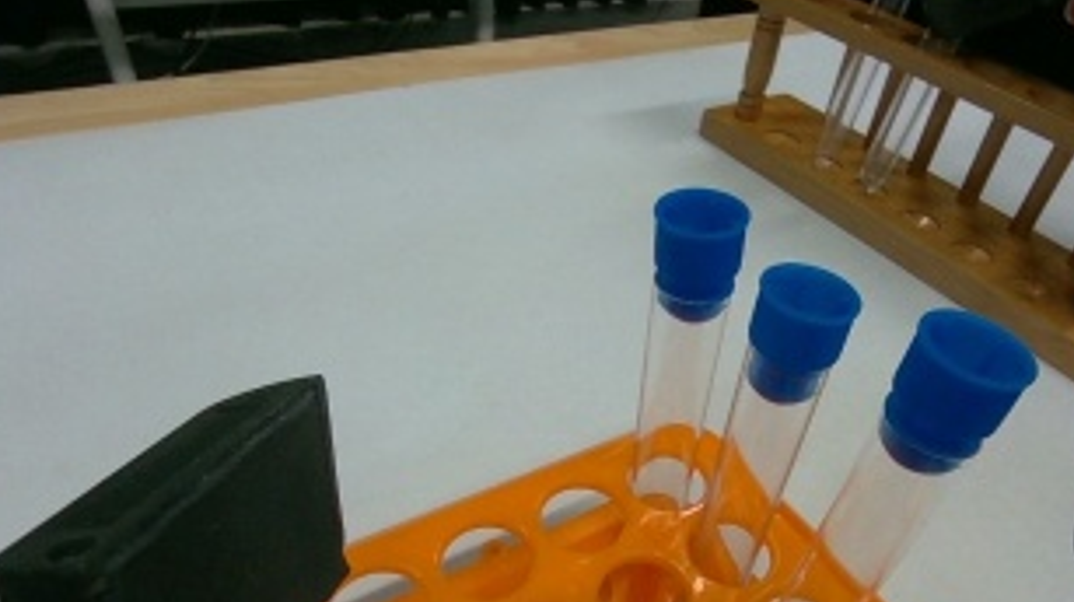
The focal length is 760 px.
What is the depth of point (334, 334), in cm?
26.7
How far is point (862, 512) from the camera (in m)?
0.121
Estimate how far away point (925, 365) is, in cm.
10.1
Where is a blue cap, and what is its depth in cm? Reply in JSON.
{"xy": [967, 369], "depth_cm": 9.9}
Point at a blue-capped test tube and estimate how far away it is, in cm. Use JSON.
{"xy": [809, 302], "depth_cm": 11.9}
